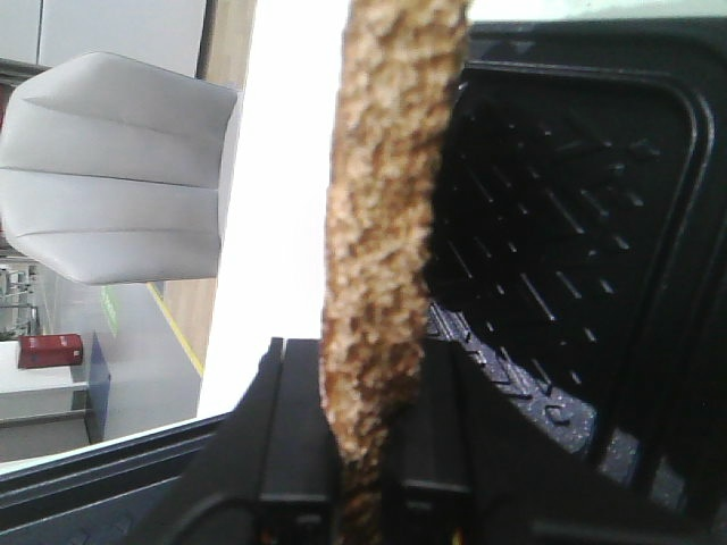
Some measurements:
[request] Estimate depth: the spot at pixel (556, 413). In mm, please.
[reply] 159
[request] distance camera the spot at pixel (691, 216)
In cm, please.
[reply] 12.7
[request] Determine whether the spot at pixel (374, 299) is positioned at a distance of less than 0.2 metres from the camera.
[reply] yes
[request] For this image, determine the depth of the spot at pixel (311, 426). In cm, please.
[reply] 8.6
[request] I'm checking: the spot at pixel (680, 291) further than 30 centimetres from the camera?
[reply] no
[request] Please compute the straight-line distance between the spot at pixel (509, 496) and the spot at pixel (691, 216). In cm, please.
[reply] 8.9
